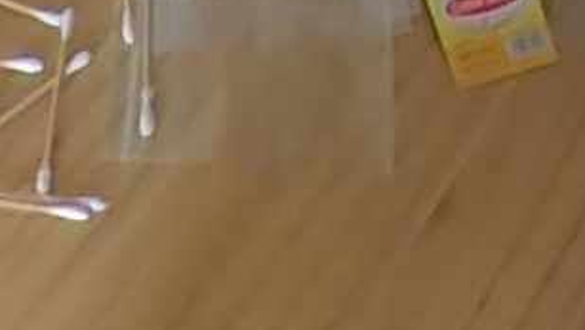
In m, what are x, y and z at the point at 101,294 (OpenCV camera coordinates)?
(-0.063, 0.043, 0.385)

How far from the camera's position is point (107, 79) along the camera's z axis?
419mm

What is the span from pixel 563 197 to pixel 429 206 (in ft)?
0.159

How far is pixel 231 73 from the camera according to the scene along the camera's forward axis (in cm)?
42.5

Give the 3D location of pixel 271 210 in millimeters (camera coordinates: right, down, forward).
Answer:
(-7, 16, 403)

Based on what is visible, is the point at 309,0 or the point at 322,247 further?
the point at 309,0

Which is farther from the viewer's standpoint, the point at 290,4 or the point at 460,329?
the point at 290,4

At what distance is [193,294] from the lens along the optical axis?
1.275 ft

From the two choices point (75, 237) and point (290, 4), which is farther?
point (290, 4)

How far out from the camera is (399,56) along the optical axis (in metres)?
0.428

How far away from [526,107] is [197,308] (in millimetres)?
143

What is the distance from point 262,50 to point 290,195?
0.192ft

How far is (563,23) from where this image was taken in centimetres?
44.9

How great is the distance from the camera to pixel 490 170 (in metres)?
0.421

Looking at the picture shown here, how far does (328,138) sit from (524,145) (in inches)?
2.81

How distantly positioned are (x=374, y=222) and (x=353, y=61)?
0.061 meters

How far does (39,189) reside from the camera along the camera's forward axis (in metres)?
0.399

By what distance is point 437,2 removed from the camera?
1.442 feet

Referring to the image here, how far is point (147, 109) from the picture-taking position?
0.416 m

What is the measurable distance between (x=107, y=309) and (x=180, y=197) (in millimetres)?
47

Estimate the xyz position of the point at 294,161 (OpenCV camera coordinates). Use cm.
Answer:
(0.1, -0.1, 41.1)
